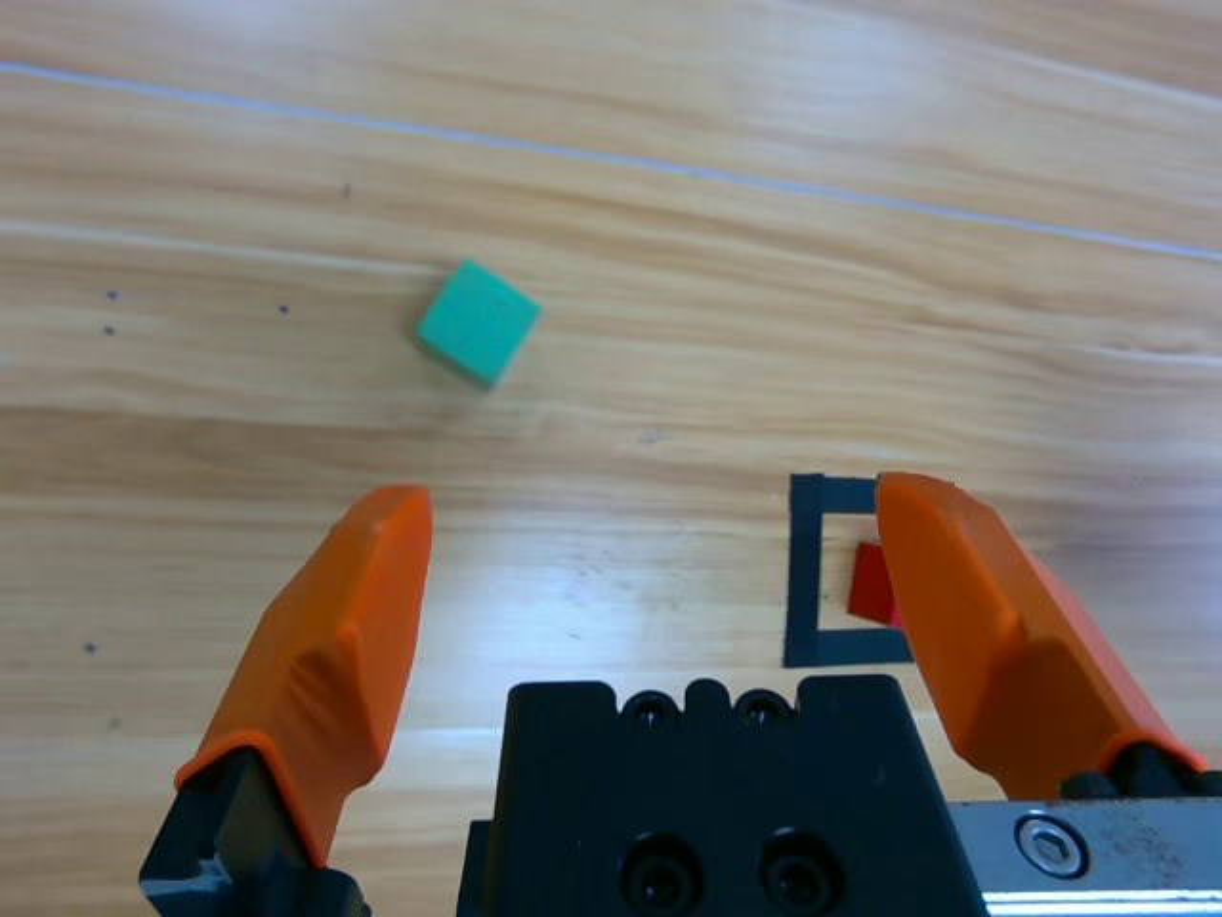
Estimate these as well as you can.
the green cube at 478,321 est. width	0.041m.
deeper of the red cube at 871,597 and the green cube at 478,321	The red cube.
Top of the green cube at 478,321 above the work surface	0.041m.
